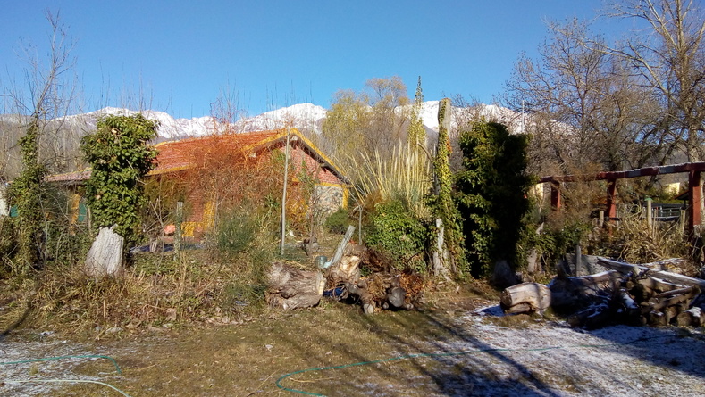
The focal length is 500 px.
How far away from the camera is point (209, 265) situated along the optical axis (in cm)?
789

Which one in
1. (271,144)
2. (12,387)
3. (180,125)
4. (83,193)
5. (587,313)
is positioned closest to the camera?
(12,387)

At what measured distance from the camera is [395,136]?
34969mm

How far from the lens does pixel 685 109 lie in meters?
16.7

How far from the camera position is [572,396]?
4492mm

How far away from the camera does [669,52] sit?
18016 mm

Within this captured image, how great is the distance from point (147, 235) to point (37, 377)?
13.3 feet

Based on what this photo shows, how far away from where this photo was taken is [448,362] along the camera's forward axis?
18.1 ft

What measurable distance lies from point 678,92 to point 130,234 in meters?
18.2

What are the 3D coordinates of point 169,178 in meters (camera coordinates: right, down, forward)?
(-5.25, -0.56, 14.33)

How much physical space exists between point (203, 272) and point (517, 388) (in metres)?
4.93

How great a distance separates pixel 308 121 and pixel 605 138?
612 inches

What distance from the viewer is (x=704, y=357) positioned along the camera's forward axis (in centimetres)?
560

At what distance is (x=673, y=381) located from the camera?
4.90 metres

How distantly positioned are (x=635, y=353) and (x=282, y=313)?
4.74m

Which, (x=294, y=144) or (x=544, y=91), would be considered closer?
(x=294, y=144)

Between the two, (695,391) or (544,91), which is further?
(544,91)

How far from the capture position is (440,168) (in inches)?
396

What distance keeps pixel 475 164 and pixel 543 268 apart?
255 centimetres

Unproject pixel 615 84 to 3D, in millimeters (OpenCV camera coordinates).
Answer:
(10386, -4522, 19781)

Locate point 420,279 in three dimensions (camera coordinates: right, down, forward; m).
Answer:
(1.17, 1.40, 8.62)

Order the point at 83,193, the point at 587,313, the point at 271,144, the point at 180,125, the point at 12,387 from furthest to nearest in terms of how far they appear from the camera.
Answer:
the point at 180,125 > the point at 271,144 > the point at 83,193 > the point at 587,313 > the point at 12,387

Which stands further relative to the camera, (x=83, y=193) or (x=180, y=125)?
(x=180, y=125)
